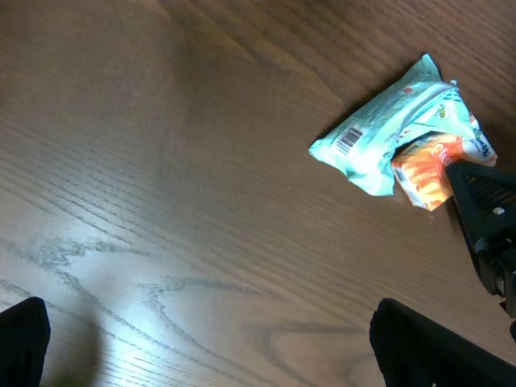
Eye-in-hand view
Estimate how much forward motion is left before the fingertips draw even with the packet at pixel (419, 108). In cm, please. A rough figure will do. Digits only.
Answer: 19
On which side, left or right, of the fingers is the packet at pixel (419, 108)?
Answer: right
